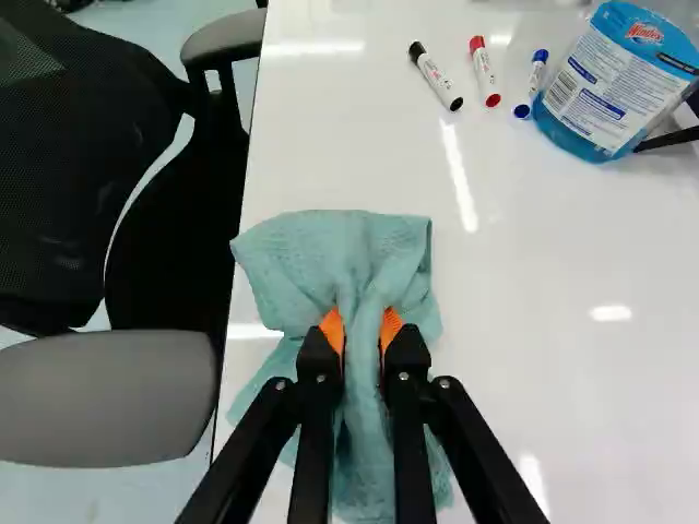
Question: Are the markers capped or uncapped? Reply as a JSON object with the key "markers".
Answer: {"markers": "capped"}

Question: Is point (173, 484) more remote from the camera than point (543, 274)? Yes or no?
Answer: Yes

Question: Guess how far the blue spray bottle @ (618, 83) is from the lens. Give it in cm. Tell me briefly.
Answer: Roughly 21.1 centimetres.

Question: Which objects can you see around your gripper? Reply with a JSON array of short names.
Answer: ["cloth", "table", "black marker", "red marker", "blue marker", "bottle of blue liquid", "office chair"]

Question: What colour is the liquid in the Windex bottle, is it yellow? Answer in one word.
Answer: Blue

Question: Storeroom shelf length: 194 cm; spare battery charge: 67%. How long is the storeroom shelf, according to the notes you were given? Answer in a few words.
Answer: 194 cm long

